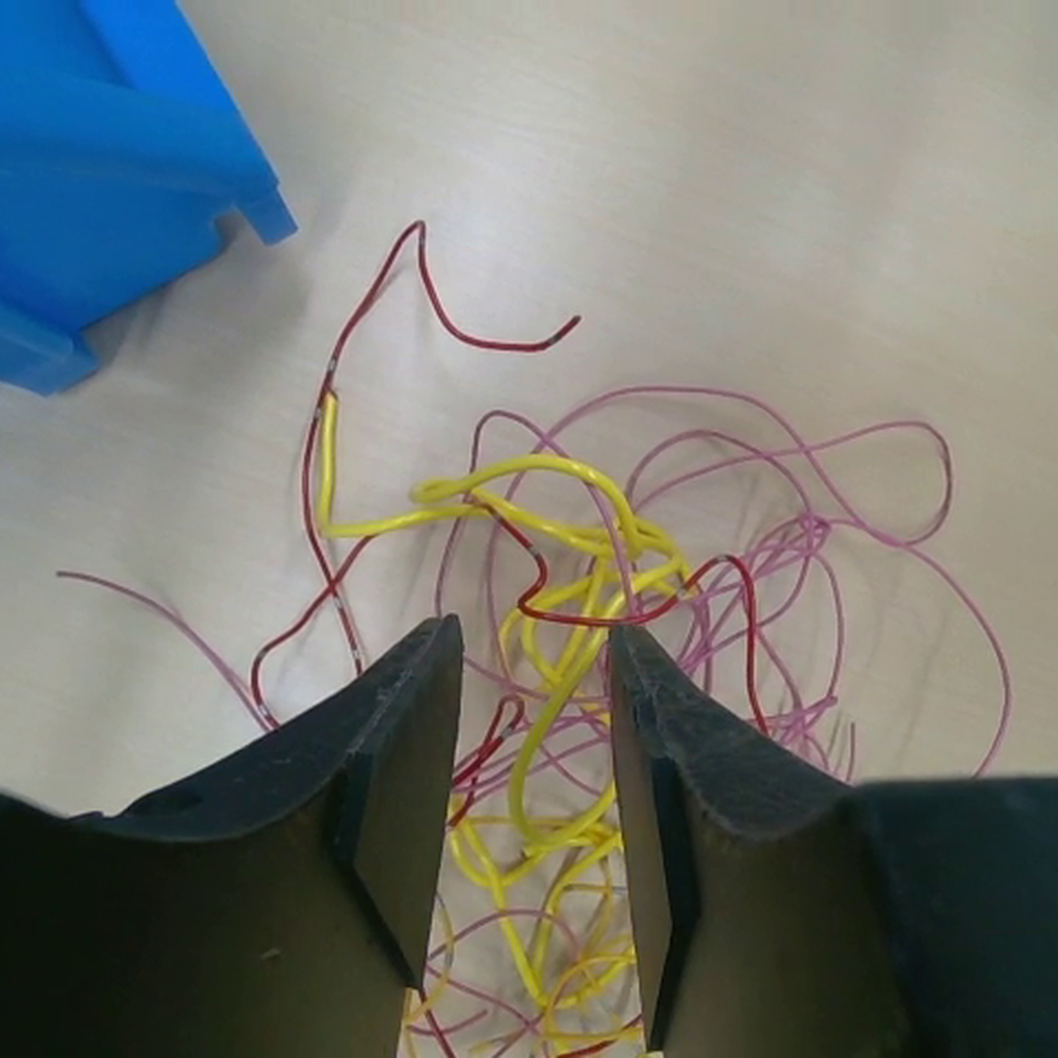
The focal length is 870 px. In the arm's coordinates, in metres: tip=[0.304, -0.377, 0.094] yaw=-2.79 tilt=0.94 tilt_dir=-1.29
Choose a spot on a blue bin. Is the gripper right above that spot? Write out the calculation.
Blue bin: at (58, 148)
Spot straight below the gripper: (513, 617)
Offset right in the image ≈ -0.071 m
Offset up in the image ≈ 0.073 m
Image right, in the arm's axes = (cos(yaw), sin(yaw)) = (cos(-2.79), sin(-2.79)) = (-0.939, -0.344)
Image up, in the arm's axes = (-sin(yaw), cos(yaw)) = (0.344, -0.939)
Move = offset right · image right + offset up · image up = -0.071 · (-0.939, -0.344) + 0.073 · (0.344, -0.939) = (0.092, -0.044) m
Target = tip + move = (0.304, -0.377) + (0.092, -0.044) = (0.396, -0.421) m
Length of the move = √(0.092² + (-0.044)²) = 0.102 m
Lined up (within 0.02 m)? 0.102 ≥ 0.02, so no
